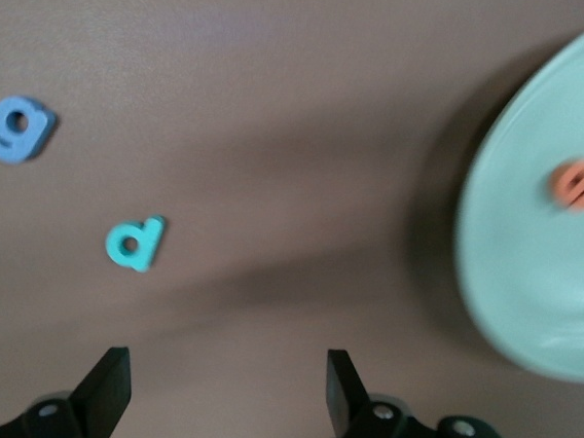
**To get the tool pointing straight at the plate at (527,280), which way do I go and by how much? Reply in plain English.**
The sideways and vertical offset from the gripper's axis to the plate at (527,280) is 17 cm to the right and 2 cm up.

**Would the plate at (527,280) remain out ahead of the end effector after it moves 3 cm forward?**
yes

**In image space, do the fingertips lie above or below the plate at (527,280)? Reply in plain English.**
The fingertips appear below the plate at (527,280) in the frame.

